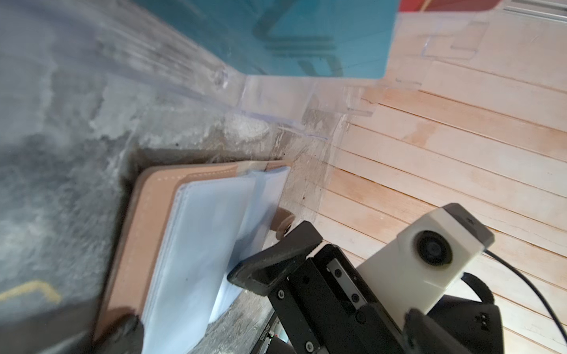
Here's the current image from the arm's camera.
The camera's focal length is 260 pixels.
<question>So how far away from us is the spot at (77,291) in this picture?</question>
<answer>The spot at (77,291) sits about 7.3 cm away.</answer>
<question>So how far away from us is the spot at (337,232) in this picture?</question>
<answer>The spot at (337,232) sits about 77.2 cm away.</answer>
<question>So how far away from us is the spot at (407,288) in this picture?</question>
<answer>The spot at (407,288) sits about 16.6 cm away.</answer>
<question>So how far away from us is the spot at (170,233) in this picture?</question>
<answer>The spot at (170,233) sits about 9.8 cm away.</answer>
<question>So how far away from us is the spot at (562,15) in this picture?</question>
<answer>The spot at (562,15) sits about 55.0 cm away.</answer>
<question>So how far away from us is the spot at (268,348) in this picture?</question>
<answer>The spot at (268,348) sits about 49.3 cm away.</answer>
